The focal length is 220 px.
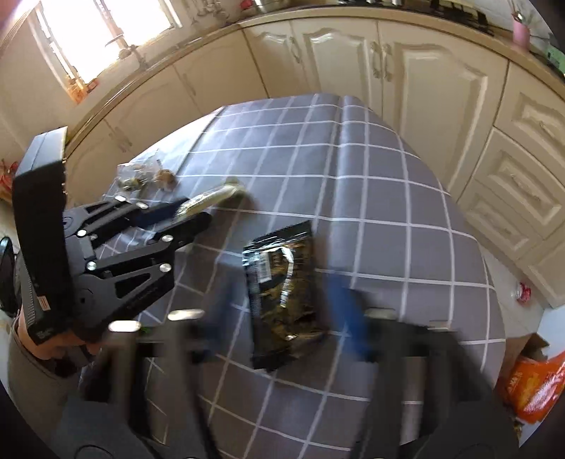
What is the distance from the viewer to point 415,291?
0.363ft

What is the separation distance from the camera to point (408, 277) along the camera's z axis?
11.7 cm

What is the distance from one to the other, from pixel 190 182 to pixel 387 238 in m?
0.206

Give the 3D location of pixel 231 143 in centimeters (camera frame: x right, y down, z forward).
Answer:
(-6.2, -8.9, 24.3)

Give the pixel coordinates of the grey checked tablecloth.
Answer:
(388, 211)

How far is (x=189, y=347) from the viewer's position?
0.212 feet

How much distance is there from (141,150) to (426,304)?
4.120 ft

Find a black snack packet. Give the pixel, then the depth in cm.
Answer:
(282,292), 11.4 cm

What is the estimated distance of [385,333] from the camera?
6.7cm

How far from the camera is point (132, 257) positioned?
0.374ft

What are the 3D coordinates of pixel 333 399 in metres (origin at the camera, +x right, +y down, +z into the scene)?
(0.029, 0.105, 0.091)

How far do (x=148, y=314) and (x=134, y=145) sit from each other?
1094 millimetres

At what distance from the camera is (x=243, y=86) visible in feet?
3.623

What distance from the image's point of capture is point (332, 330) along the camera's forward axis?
0.115 meters

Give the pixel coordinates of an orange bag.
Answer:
(533,384)

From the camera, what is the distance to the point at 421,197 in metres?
0.141

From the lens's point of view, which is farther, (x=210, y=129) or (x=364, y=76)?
(x=364, y=76)

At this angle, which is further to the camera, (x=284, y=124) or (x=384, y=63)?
(x=384, y=63)

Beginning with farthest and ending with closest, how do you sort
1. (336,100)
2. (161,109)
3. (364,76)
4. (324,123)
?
(161,109) > (364,76) > (336,100) > (324,123)

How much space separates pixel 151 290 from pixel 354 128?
0.719ft
